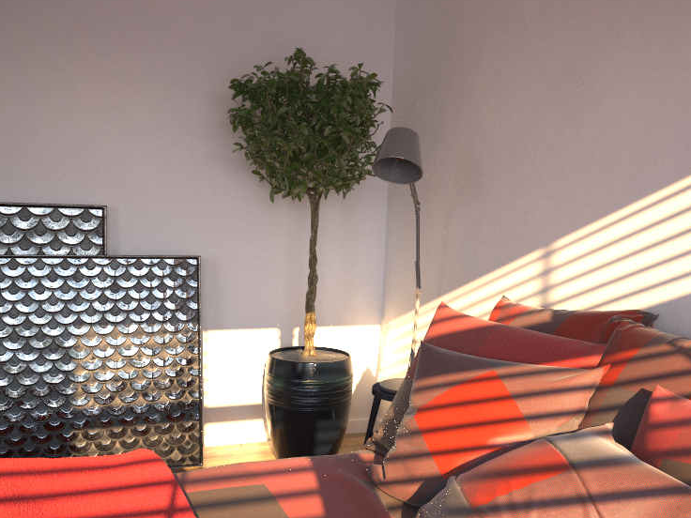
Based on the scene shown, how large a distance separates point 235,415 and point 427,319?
115cm

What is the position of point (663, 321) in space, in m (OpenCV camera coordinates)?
(1.04, 0.20, 2.66)

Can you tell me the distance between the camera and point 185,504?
1.92m

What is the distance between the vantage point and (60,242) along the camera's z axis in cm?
391

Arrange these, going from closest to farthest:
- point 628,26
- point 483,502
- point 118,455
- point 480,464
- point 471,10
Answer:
point 483,502 → point 480,464 → point 118,455 → point 628,26 → point 471,10

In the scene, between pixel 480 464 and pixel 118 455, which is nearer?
pixel 480 464

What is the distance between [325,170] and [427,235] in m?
0.64

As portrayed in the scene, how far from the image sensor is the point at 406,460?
232 cm

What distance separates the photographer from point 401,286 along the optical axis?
14.6 ft

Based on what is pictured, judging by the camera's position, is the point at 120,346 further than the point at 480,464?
Yes

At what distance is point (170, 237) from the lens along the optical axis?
419 centimetres

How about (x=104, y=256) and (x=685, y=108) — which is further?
(x=104, y=256)

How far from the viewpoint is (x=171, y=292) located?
4033 mm

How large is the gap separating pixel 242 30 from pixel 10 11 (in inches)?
41.5

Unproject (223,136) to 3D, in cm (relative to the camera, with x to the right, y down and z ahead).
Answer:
(-61, -61, 425)

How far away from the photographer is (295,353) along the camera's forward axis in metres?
4.19

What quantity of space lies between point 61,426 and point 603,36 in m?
2.84

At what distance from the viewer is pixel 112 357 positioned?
12.9 ft

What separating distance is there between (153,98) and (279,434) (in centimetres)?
173

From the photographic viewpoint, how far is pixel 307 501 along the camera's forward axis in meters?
2.19

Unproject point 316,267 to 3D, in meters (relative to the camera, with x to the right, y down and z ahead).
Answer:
(-0.15, 0.05, 4.50)

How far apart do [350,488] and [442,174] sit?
82.2 inches

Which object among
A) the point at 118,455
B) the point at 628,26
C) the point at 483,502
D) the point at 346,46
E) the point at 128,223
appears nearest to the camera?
the point at 483,502
